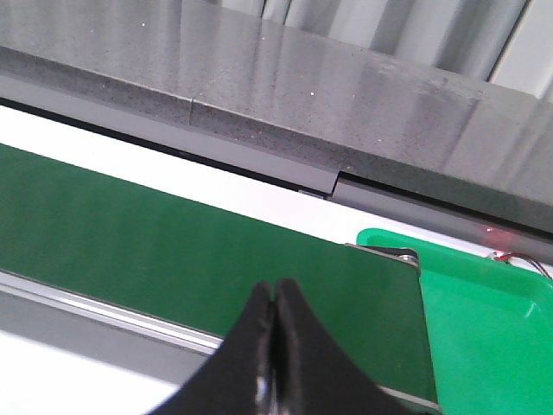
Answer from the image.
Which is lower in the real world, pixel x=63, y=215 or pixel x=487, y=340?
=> pixel x=487, y=340
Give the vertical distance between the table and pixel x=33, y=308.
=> 3.7cm
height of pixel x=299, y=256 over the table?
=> 6.8cm
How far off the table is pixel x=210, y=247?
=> 6.7cm
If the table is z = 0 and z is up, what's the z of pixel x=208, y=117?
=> 7.4cm
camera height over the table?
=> 32.6cm
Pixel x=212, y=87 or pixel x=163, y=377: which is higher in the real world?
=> pixel x=212, y=87
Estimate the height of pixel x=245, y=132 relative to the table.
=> 6.8cm
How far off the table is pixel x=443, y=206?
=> 3.8cm
